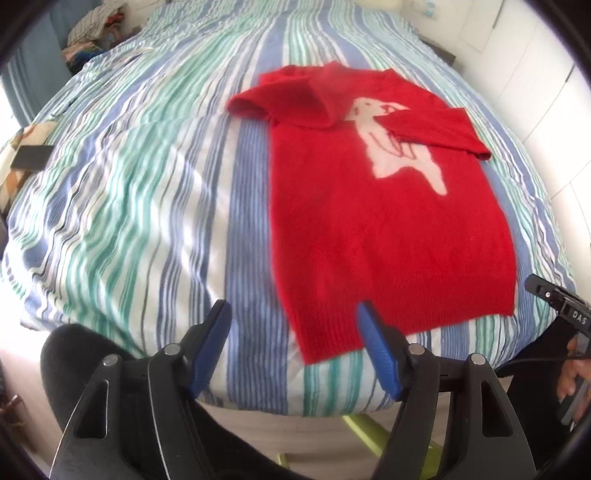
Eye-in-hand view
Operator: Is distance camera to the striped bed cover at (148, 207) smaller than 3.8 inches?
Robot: no
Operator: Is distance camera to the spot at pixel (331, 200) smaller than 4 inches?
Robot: no
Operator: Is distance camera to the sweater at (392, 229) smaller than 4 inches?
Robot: no
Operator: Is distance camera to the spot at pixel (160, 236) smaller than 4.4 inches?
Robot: no
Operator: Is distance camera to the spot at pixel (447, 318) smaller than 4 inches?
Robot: no
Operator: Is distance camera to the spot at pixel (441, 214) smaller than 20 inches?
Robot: yes
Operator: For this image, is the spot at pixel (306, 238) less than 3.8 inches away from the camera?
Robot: no
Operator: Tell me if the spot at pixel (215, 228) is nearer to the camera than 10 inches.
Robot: yes
